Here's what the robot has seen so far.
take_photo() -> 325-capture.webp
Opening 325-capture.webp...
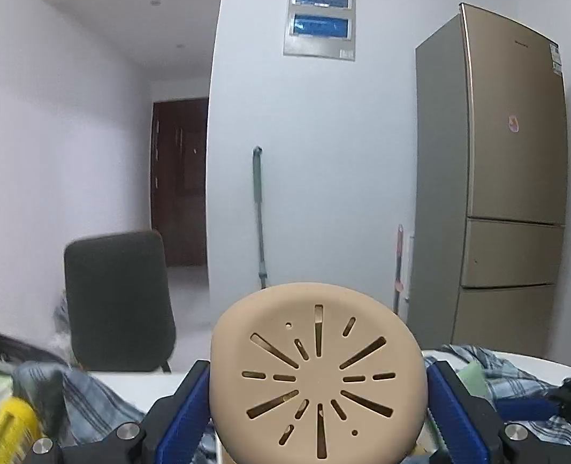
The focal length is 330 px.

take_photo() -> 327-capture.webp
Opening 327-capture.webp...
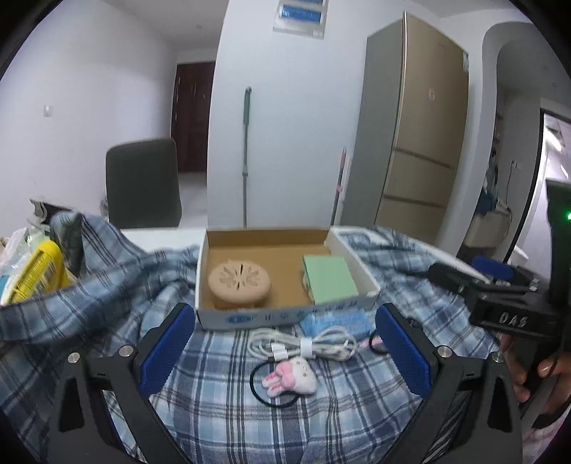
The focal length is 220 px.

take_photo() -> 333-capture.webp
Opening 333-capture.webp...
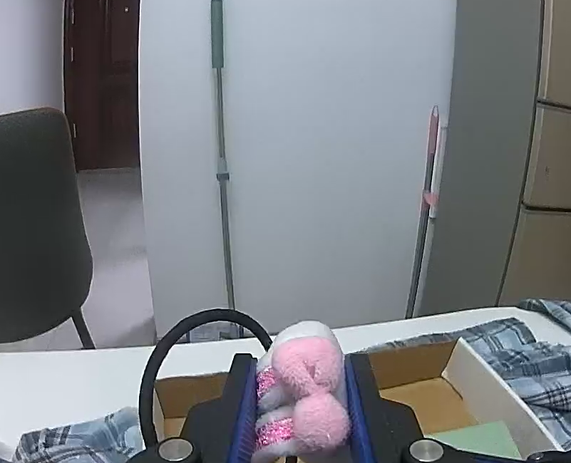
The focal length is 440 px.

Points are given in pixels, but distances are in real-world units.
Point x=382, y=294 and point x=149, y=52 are 113.1 centimeters apart.
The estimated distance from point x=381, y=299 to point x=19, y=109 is 280.8 centimeters.
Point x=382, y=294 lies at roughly 155.2 centimeters from the camera.
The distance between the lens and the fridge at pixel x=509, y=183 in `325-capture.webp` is 96.5 centimeters.
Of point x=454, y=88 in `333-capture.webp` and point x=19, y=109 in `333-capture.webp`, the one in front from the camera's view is point x=454, y=88 in `333-capture.webp`.
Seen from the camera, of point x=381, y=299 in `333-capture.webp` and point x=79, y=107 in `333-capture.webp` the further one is point x=79, y=107 in `333-capture.webp`.
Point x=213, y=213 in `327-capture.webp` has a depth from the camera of 146.8 centimeters.
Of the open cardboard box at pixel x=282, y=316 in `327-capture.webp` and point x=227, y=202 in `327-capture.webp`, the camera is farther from point x=227, y=202 in `327-capture.webp`.
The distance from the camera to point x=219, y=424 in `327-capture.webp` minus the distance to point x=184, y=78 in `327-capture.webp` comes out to -267.1 centimeters.
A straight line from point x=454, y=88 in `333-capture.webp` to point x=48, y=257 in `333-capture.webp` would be 124.8 centimeters long.
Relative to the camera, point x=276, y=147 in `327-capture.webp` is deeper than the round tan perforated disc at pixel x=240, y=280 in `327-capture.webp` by 103.3 centimeters.
